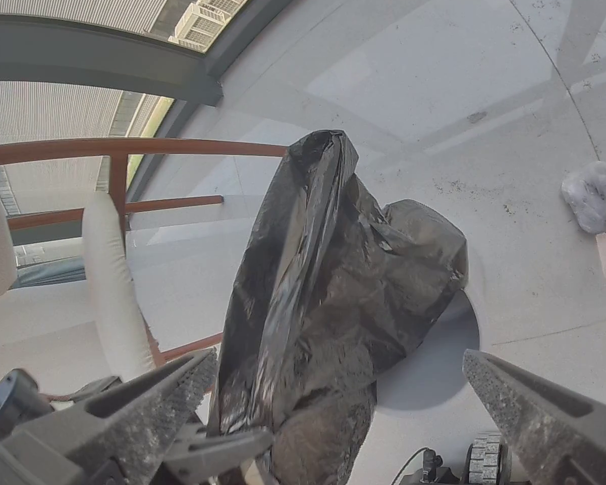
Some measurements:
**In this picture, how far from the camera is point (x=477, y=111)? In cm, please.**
Approx. 34.8 cm.

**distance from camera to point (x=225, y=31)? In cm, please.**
Approx. 68.4 cm.

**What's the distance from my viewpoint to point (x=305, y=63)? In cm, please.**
Approx. 56.9 cm.

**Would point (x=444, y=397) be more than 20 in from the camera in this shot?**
Nope.

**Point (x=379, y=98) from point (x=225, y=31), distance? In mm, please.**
Approx. 602 mm.

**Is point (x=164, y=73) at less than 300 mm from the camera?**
Nope.

